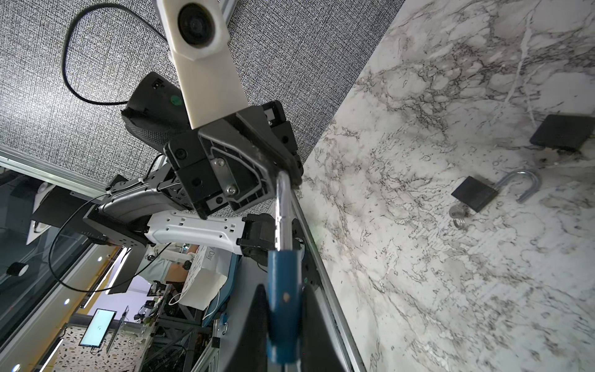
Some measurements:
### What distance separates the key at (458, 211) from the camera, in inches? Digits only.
9.7

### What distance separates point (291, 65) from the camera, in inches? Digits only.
24.8

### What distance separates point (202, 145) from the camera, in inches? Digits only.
5.8

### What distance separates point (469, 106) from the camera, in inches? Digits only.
11.5

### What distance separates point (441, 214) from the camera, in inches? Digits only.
10.5

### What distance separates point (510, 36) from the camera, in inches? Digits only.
11.0

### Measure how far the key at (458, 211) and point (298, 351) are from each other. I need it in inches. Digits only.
10.4

